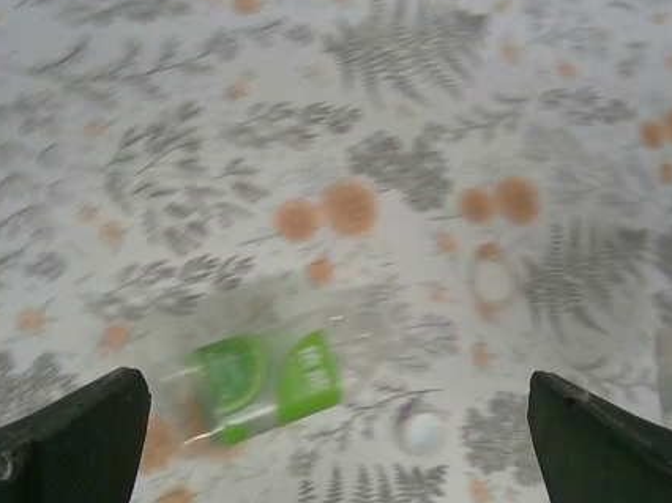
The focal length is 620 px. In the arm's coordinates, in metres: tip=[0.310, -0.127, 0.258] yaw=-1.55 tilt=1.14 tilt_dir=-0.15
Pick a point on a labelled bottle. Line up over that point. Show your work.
Labelled bottle: at (243, 385)
Spot straight below the gripper: (205, 421)
Gap right in the image: about 0.019 m
Gap up in the image: about 0.020 m
Image right, in the arm's axes = (cos(yaw), sin(yaw)) = (cos(-1.55), sin(-1.55)) = (0.021, -1.000)
Image up, in the arm's axes = (-sin(yaw), cos(yaw)) = (1.000, 0.021)
Move = gap right * image right + gap up * image up = 0.019 * (0.021, -1.000) + 0.020 * (1.000, 0.021) = (0.020, -0.019) m
Target = tip + move = (0.310, -0.127) + (0.020, -0.019) = (0.330, -0.146) m
Distance to move = sqrt(0.020^2 + (-0.019)^2) = 0.028 m
Lined up before moving (within 0.02 m)? 0.028 >= 0.02, so no
